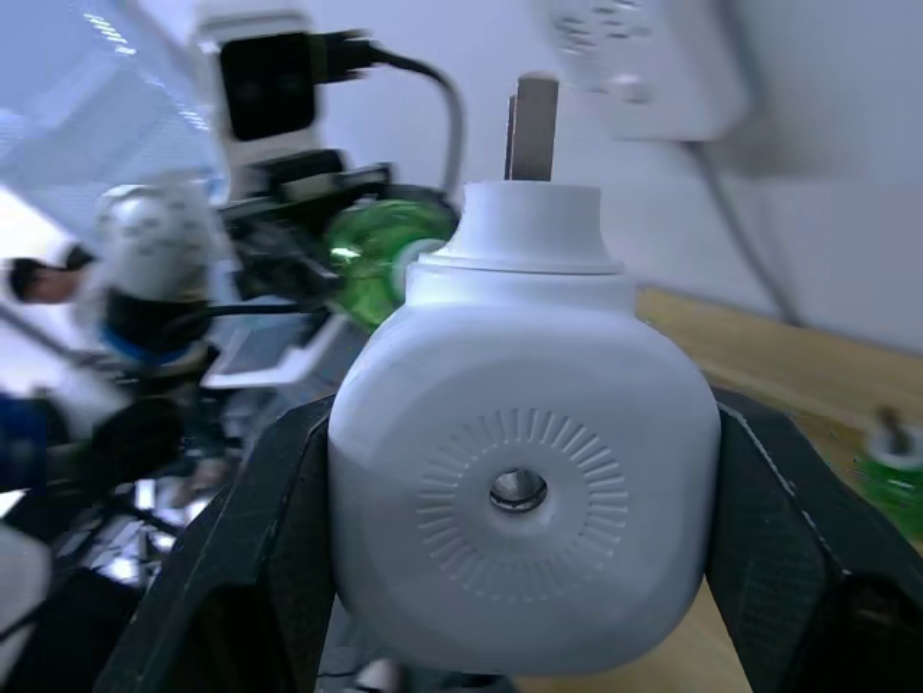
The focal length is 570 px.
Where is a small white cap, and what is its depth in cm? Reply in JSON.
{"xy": [521, 224], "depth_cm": 7.8}
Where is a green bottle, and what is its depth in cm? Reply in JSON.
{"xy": [377, 237], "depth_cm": 16.7}
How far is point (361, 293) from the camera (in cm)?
16.4
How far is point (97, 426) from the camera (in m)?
0.33
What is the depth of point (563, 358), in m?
0.07
